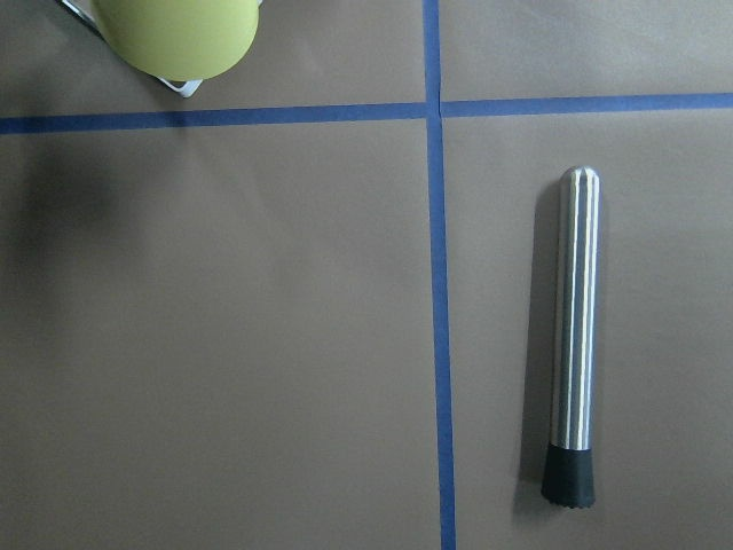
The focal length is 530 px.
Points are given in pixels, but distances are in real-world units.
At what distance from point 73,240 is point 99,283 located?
31 mm

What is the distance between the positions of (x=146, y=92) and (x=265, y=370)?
0.189m

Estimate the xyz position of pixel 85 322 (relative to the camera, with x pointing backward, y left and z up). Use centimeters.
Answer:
(-33.7, 17.8, -2.8)

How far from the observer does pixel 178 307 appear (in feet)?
1.108

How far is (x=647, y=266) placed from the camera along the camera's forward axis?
345 mm

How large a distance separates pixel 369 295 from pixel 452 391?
0.272 feet

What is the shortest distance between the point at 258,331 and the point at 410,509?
0.153m

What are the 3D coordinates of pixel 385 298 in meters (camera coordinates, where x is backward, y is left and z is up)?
(-0.341, -0.012, -0.013)

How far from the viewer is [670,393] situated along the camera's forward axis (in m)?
0.350

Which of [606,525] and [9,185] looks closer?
[9,185]

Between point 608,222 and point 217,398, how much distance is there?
0.276 metres

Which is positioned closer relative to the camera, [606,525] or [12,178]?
[12,178]

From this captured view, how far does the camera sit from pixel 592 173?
1.059ft

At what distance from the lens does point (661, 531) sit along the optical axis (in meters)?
0.356

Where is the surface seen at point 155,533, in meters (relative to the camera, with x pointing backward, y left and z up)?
(-0.346, 0.138, -0.166)

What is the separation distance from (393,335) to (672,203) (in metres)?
0.199

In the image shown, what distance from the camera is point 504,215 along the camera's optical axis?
1.117ft

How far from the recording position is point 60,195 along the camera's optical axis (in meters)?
0.332

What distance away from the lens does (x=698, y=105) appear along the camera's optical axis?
13.37 inches

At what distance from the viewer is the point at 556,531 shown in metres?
0.353
